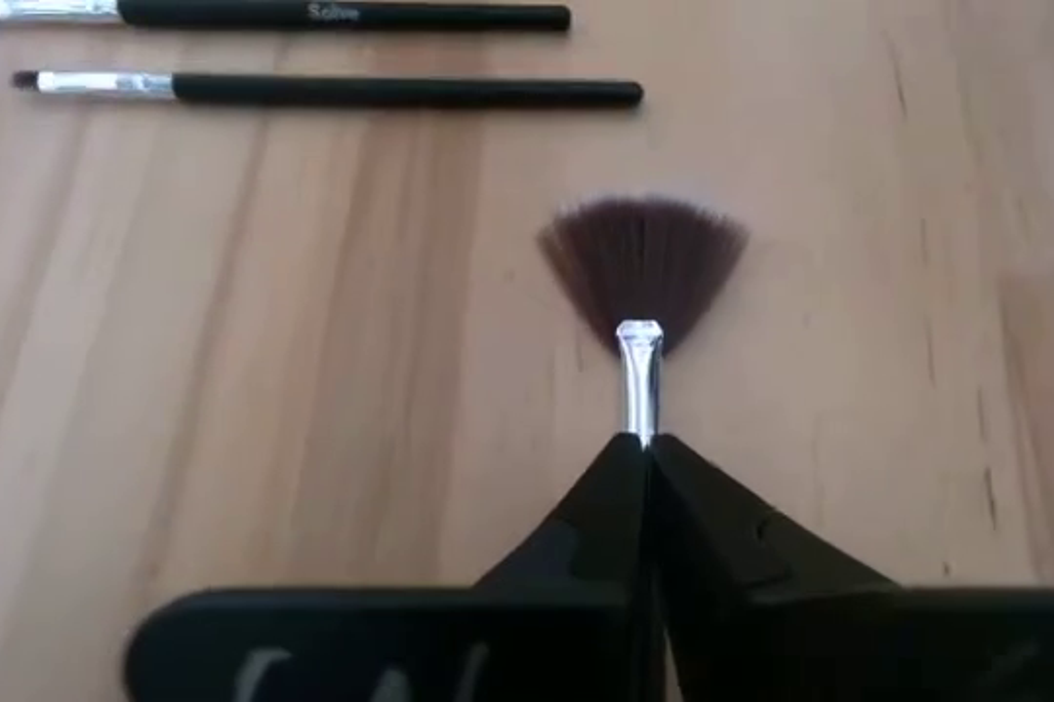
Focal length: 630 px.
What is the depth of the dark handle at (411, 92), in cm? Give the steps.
Actual size ≈ 10.0 cm
Edge pixels: (174, 89), (640, 96)
Size in the image = √((640 − 174)² + (96 − 89)²) = 466 px
Distance from the camera = focal length × actual size / size in the image = 630 × 10.0 / 466 = 13.5 cm
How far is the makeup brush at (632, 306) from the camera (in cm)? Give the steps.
Actual size ≈ 2.9 cm
Edge pixels: (552, 268), (690, 333)
Size in the image = √((690 − 552)² + (333 − 268)²) = 153 px
Distance from the camera = focal length × actual size / size in the image = 630 × 2.9 / 153 = 11.9 cm
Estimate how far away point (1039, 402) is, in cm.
11.8
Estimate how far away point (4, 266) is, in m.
0.123
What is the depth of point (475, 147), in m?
0.134
